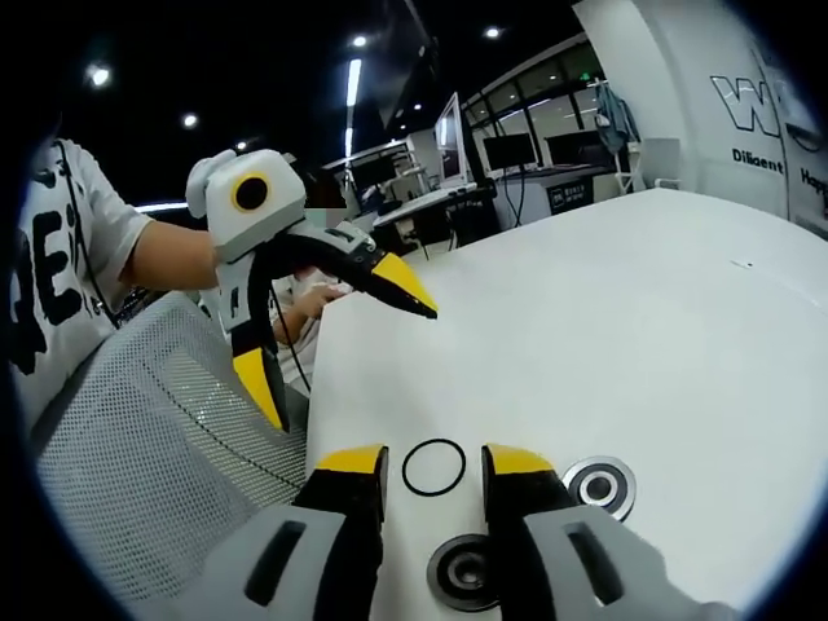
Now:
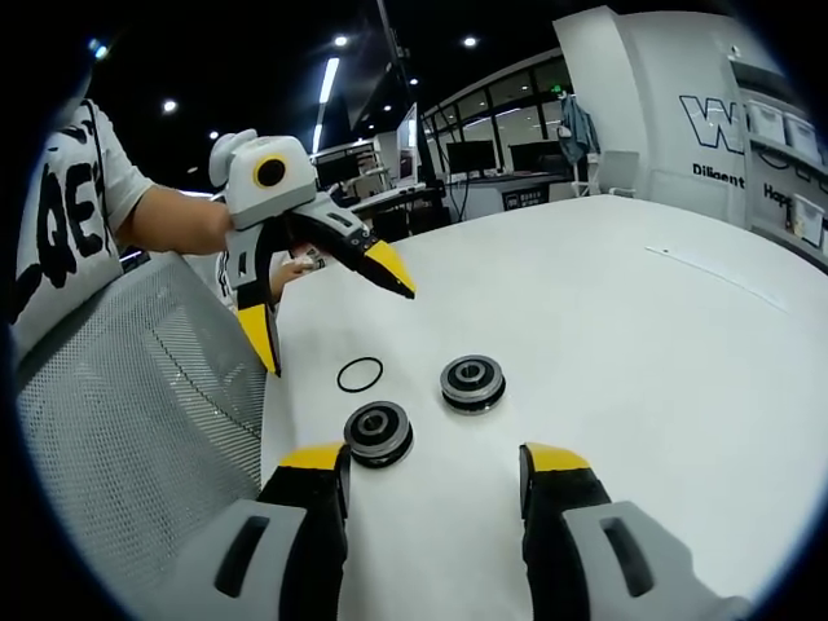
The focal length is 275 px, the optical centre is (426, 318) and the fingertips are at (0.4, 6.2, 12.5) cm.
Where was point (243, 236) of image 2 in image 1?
[235, 268]
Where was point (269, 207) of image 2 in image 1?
[257, 233]
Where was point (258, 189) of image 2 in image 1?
[240, 214]
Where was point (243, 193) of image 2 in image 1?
[225, 221]
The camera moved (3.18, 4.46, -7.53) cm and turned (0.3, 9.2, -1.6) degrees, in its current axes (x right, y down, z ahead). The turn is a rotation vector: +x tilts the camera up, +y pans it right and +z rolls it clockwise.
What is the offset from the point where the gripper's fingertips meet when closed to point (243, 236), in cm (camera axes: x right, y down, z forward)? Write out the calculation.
Same point in image 1: (235, 268)
Lens distortion: too large to triangulate
Estimated depth ≈ 17.8 cm
Right of the camera ≈ -14.7 cm
Down from the camera ≈ -6.6 cm
Offset = (right, down, depth) - fingertips = (-14.7, -6.6, 17.8) - (0.4, 6.2, 12.5) = (-15.1, -12.8, 5.3) cm
Between the fingers? no
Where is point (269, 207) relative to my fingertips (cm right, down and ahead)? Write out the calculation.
Same point in image 1: (257, 233)
Lens distortion: too large to triangulate
Estimated depth ≈ 18.0 cm
Right of the camera ≈ -12.5 cm
Down from the camera ≈ -8.8 cm
Offset = (right, down, depth) - fingertips = (-12.5, -8.8, 18.0) - (0.4, 6.2, 12.5) = (-12.9, -15.0, 5.5) cm
Between the fingers? no
